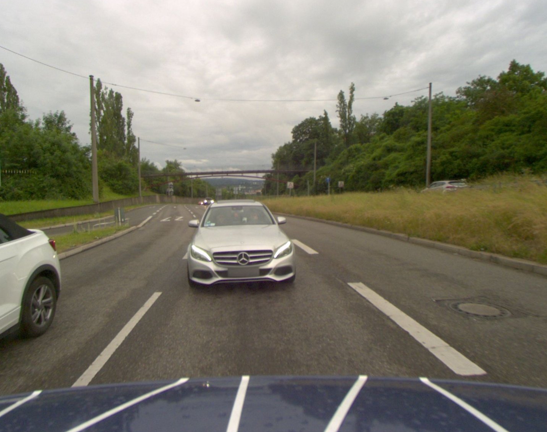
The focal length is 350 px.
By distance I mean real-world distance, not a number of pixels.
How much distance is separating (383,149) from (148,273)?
49768 millimetres

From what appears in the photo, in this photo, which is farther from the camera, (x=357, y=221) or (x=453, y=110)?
(x=453, y=110)

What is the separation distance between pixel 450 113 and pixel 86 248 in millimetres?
52420

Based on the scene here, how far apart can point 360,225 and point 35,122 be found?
3841cm

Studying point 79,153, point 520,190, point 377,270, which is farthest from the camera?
point 79,153

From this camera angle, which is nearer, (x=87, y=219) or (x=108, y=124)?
(x=87, y=219)

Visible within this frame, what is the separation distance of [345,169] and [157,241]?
4933cm

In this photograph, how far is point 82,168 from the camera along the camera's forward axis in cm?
3305

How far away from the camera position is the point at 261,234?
6.52 metres

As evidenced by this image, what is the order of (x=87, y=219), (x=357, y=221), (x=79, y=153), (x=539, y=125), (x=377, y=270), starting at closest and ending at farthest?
(x=377, y=270) < (x=357, y=221) < (x=87, y=219) < (x=539, y=125) < (x=79, y=153)

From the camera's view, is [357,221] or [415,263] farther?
[357,221]

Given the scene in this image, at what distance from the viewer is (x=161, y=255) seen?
9887mm

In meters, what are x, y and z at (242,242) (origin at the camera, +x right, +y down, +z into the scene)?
(-0.55, 0.44, 5.78)

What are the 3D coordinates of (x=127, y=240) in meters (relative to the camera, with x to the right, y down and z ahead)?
(-5.90, 0.97, 13.44)

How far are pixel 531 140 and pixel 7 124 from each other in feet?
152

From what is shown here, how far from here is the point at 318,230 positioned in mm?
15730

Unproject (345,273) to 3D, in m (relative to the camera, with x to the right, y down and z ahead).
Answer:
(1.42, 1.14, 7.23)

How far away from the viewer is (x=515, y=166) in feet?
93.9

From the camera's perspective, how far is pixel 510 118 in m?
32.7

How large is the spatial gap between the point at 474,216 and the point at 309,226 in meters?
9.09

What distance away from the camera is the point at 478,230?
29.7ft

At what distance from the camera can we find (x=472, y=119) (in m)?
44.9

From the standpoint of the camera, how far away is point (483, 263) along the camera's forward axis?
7.77m
